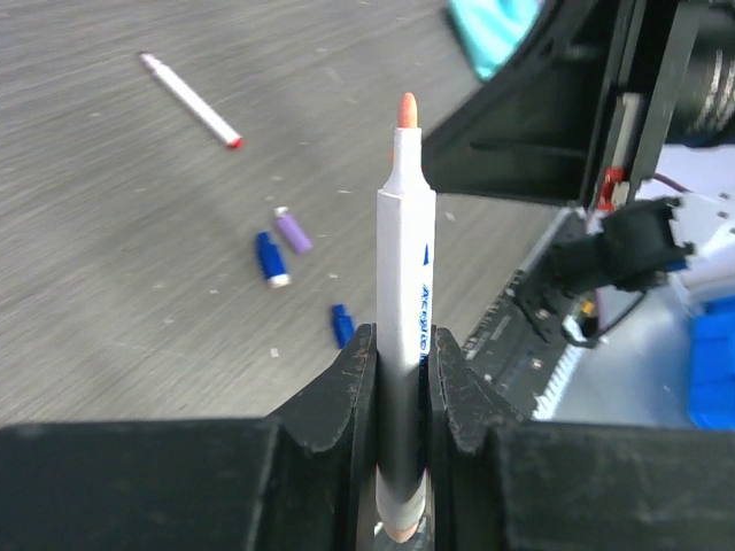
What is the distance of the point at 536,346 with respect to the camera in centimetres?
51.4

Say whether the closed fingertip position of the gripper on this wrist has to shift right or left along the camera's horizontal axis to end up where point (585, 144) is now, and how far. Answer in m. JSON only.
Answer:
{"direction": "right", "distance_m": 0.081}

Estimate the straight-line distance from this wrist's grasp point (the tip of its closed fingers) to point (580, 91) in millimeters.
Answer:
124

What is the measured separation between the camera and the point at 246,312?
0.343 m

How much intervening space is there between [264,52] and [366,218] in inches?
6.22

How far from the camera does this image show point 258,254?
14.07 inches

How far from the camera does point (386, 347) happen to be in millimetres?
110

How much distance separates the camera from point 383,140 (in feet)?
1.524

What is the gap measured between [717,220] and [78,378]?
50.7 cm

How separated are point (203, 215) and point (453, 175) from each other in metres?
0.197

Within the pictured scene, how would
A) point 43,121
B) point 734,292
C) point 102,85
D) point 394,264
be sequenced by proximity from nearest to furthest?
1. point 394,264
2. point 43,121
3. point 102,85
4. point 734,292

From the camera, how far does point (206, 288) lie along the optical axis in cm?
33.2

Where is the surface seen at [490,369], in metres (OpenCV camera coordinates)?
(0.118, 0.089, 0.466)

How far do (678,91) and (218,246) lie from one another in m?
0.278

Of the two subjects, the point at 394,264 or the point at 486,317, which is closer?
the point at 394,264

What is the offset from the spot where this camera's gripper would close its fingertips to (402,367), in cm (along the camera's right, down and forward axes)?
(-0.1, 0.2, -3.9)

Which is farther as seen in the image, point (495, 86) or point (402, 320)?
point (495, 86)

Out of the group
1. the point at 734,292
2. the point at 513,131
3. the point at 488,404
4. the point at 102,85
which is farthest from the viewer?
the point at 734,292

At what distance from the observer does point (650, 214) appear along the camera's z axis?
45.8cm

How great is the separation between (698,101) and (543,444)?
207 millimetres

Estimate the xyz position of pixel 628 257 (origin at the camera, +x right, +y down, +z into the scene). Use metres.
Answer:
(0.257, -0.017, 0.468)

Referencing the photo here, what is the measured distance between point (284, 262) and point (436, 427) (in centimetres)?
30.6

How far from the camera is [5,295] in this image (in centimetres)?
27.0

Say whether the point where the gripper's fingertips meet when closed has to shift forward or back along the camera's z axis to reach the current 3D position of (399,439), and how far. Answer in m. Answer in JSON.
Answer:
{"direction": "back", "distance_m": 0.037}

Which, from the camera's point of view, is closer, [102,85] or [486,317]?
[102,85]

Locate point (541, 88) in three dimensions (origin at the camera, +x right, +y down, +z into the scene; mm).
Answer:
(69, -74, 191)

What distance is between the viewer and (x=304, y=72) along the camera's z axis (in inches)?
16.94
